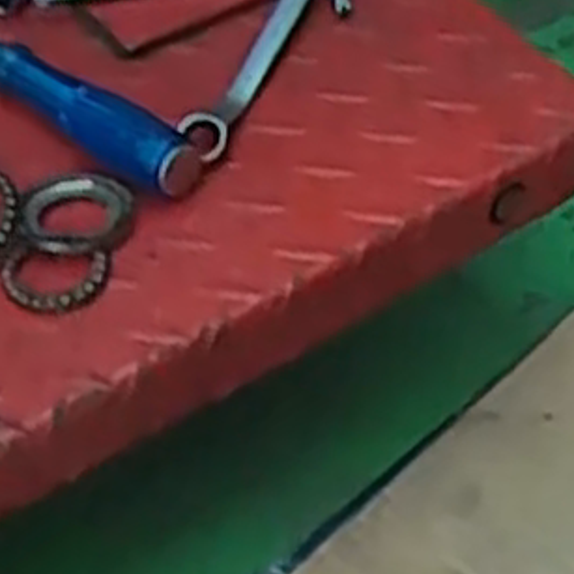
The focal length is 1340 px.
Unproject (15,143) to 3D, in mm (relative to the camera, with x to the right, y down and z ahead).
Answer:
(-112, -59, 587)

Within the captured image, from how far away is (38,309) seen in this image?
51.7 centimetres

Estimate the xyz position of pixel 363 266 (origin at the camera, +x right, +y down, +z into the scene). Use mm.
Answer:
(30, -8, 529)

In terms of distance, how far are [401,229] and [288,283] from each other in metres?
0.051

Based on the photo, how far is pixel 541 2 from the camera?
883mm

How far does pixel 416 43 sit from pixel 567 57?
0.265 metres

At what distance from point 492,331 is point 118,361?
26.1 cm

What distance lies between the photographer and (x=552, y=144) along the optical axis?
571 millimetres

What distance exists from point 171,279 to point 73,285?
0.119 ft

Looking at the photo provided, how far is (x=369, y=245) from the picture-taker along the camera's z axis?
0.530 metres

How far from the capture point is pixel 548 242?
0.731 metres

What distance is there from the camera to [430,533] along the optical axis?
0.595 metres

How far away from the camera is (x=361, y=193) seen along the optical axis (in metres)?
0.552

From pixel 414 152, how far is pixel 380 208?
0.115ft

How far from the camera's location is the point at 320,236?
21.14 inches

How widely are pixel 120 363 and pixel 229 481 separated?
0.529 feet

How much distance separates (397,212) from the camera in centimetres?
54.4

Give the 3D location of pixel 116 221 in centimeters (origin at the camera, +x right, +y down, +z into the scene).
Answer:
(-6.5, -2.5, 53.8)
